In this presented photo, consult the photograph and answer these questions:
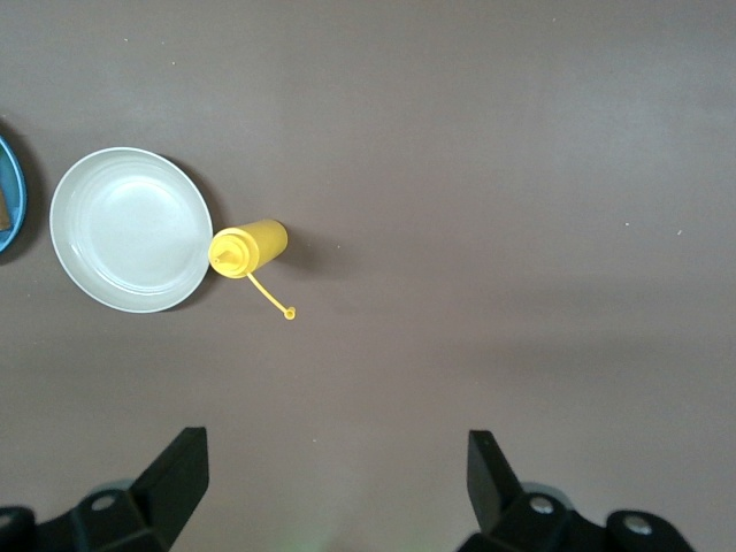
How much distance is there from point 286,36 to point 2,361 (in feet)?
1.856

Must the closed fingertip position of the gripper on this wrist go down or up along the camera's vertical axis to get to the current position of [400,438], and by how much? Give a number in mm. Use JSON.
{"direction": "down", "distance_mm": 157}

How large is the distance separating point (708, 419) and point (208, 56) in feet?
2.541

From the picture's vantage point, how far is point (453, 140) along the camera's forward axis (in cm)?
51.9

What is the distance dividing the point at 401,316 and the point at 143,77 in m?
0.419

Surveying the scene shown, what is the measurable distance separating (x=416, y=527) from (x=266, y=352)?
0.331 meters

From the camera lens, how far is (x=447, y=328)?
22.27 inches

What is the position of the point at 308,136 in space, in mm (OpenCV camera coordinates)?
(-73, -167, 522)

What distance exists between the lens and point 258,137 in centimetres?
52.5

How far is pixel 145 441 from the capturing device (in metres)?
0.613

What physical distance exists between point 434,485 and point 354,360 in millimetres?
214

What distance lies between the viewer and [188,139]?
52.8cm

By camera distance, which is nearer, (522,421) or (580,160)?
(580,160)

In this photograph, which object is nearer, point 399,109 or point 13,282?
point 399,109

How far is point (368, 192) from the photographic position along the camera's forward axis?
0.533 metres

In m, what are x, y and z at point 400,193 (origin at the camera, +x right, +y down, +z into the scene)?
(0.035, -0.101, 0.533)

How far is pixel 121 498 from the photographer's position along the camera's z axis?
0.360ft

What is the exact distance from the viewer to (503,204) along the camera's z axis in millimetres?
532

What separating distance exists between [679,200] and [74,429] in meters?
0.842

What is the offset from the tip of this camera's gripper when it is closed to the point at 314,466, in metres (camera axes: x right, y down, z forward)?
(-0.067, 0.201, 0.449)

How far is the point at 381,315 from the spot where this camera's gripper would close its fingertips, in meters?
0.402

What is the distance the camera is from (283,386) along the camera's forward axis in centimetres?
59.0

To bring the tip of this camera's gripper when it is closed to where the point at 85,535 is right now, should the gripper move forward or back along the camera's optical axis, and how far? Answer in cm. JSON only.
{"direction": "back", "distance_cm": 6.9}

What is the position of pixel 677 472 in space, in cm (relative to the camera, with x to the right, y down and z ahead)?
(41.7, 26.4, 59.9)

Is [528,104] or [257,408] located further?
[257,408]
